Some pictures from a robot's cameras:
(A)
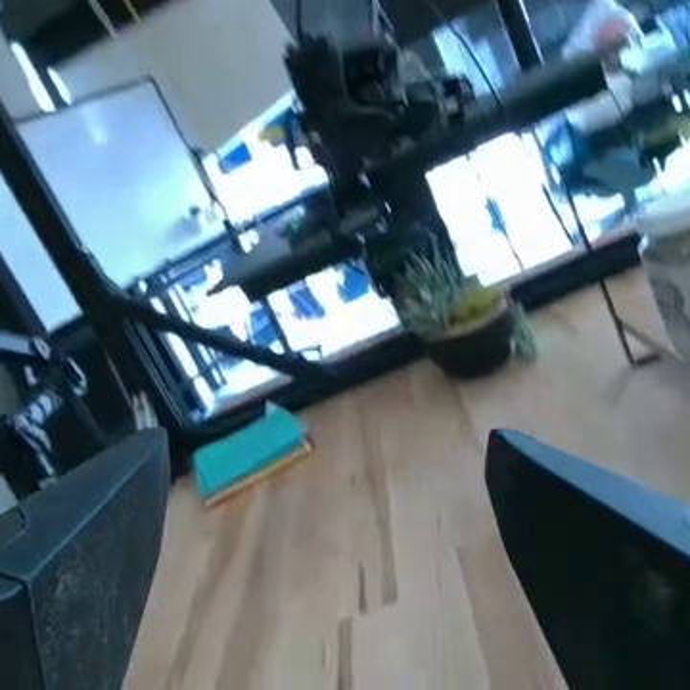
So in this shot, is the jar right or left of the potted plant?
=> right
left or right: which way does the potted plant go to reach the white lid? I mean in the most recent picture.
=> right
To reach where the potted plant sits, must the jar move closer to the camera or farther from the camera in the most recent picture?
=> farther
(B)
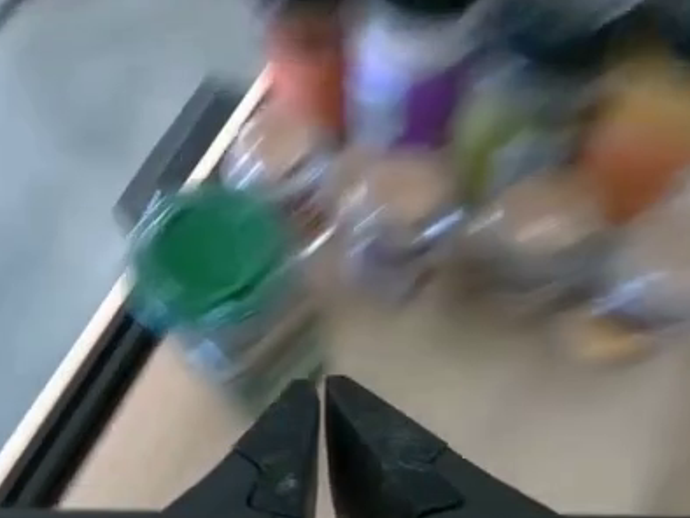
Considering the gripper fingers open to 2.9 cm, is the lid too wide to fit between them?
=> yes
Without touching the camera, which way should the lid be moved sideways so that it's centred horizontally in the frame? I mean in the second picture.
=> right
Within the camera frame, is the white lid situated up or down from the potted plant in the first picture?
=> up
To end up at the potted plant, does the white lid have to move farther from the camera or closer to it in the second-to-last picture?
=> farther
